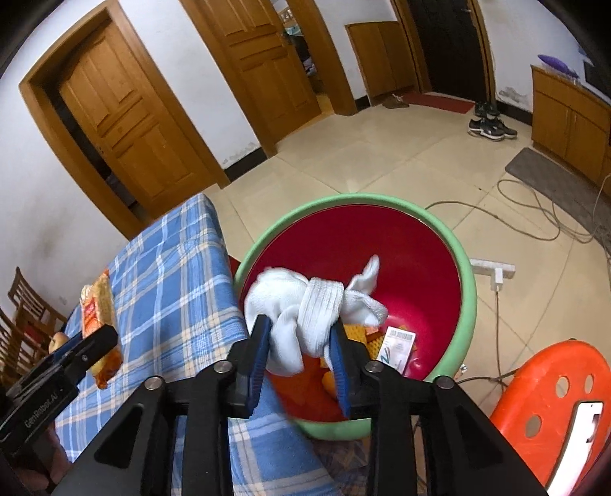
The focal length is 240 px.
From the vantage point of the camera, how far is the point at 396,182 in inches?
41.80

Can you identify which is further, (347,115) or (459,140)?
(347,115)

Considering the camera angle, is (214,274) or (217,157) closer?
(214,274)

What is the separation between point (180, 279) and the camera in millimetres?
263

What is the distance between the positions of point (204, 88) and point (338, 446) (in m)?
1.892

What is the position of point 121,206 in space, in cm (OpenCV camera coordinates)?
(-150.4, -46.1, 152.6)

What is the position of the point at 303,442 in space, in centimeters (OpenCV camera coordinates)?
(0.2, 11.6, 11.8)

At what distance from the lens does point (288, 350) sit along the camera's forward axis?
0.103 metres

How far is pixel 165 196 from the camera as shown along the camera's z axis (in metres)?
1.857

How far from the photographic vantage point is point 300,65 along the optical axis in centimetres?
172.6

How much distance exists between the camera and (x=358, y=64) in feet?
5.033

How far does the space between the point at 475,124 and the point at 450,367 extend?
1691mm

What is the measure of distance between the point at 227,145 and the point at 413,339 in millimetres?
1752

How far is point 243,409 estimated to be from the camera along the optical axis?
0.064 meters

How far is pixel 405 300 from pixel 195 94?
173.9cm

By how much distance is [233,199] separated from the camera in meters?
1.561

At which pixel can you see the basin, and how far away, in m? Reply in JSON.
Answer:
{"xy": [468, 305], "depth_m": 0.128}

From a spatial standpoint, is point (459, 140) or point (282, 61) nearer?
point (459, 140)
